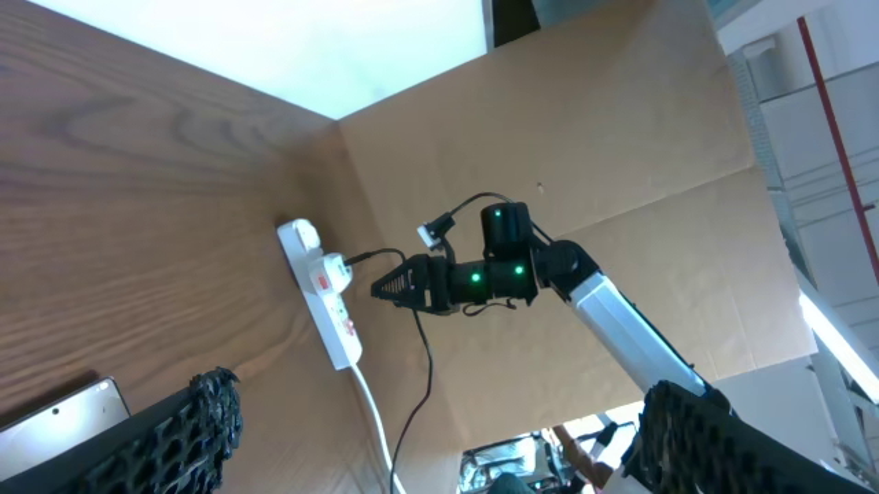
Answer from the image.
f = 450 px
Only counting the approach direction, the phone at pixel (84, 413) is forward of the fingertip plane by 12.2 cm.
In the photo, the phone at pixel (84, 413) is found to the left of the gripper.
